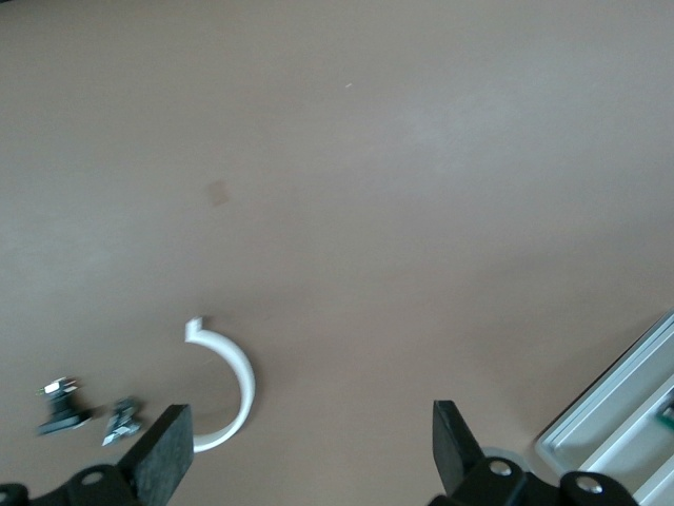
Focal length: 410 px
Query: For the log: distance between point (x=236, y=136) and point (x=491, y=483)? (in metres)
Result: 0.494m.
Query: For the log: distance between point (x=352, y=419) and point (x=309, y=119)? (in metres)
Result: 0.405m.
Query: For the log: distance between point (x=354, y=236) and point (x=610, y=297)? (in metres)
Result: 0.367m.
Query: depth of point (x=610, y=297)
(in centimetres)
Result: 56.2cm.
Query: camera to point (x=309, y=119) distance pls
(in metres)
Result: 0.516m.
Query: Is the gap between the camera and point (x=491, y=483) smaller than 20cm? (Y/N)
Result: Y.
